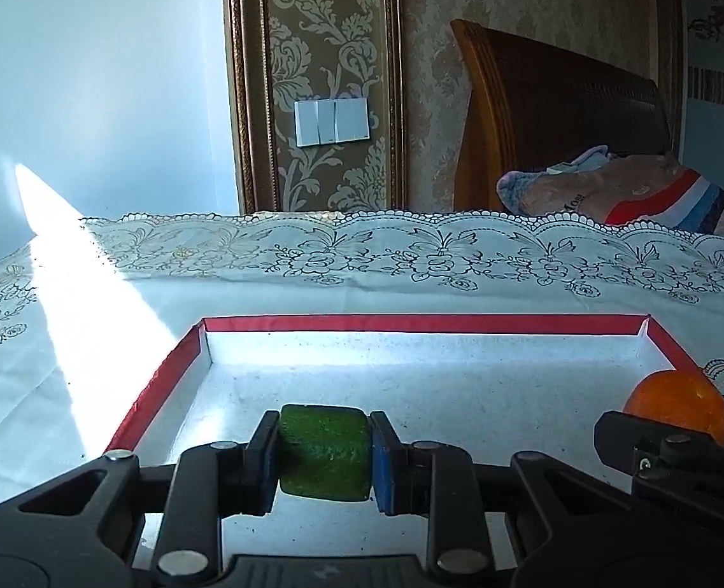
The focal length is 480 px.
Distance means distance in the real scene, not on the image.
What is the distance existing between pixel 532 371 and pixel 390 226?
311 mm

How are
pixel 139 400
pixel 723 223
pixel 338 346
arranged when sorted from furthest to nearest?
pixel 723 223 > pixel 338 346 > pixel 139 400

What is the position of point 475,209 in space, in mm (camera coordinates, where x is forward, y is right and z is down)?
(1233, 303, -226)

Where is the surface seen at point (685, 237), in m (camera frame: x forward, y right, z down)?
(0.540, 0.445, -0.080)

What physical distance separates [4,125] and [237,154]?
42.3 centimetres

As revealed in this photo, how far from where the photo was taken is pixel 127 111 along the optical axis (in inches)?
27.95

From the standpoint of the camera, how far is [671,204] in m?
1.24

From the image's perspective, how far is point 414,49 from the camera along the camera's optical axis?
40.63 inches

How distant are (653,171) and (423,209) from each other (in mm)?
915

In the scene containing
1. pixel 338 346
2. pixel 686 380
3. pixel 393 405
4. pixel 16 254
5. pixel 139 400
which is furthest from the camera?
pixel 16 254

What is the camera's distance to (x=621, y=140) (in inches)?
66.41

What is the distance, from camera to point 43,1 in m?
0.55

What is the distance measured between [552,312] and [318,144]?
2.138 feet

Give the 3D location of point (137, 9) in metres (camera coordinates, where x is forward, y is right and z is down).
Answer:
(0.648, -0.375, -0.498)

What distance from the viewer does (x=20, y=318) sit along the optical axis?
36.5cm

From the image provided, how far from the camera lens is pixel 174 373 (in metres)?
0.26

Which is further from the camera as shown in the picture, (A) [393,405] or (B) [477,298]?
(B) [477,298]

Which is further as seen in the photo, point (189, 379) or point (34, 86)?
point (34, 86)

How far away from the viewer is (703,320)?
35.7cm

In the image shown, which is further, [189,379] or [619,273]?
[619,273]

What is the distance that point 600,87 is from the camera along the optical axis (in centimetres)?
155.6

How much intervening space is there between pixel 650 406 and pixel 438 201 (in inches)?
44.90

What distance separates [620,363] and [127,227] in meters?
0.59
